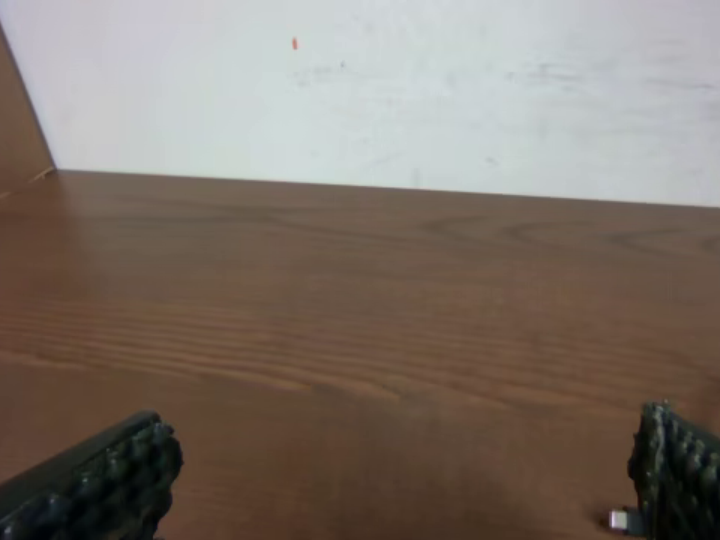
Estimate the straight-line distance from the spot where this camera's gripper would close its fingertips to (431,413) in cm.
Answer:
22.4

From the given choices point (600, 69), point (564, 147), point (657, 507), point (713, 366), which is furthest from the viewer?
point (564, 147)

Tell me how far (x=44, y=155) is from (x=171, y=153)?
0.569 feet

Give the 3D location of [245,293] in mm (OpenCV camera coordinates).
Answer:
(-97, 20, 433)

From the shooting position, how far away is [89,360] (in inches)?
14.47

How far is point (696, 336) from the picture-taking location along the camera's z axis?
35.2 cm

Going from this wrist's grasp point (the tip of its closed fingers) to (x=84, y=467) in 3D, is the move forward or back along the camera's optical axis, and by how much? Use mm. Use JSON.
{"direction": "back", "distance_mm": 18}

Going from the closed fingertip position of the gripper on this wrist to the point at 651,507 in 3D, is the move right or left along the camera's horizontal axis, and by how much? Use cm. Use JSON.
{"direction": "right", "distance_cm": 4.8}

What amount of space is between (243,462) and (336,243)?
257 millimetres

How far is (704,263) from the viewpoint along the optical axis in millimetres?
441

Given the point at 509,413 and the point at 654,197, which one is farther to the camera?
the point at 654,197

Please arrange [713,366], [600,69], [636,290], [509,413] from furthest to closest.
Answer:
1. [600,69]
2. [636,290]
3. [713,366]
4. [509,413]

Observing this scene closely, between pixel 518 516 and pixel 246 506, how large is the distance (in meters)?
0.143

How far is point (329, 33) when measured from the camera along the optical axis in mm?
539

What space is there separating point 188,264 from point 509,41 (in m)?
0.402

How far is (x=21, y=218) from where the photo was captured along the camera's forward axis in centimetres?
57.7

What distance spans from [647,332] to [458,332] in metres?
0.150

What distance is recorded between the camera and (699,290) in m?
0.403

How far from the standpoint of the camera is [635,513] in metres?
0.240

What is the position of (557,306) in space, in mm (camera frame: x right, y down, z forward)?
(166, 31, 394)

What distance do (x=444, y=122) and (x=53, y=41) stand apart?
46.7 centimetres

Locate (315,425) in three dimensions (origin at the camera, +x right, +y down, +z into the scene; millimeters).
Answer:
(-26, 96, 306)

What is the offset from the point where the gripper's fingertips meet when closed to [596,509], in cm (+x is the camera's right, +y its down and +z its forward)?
(11.6, 9.3, 15.0)

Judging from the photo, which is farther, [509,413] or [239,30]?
[239,30]

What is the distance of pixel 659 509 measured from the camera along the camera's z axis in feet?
0.282

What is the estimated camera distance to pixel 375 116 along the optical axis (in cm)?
57.5

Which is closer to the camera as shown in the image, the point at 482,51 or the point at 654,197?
the point at 482,51
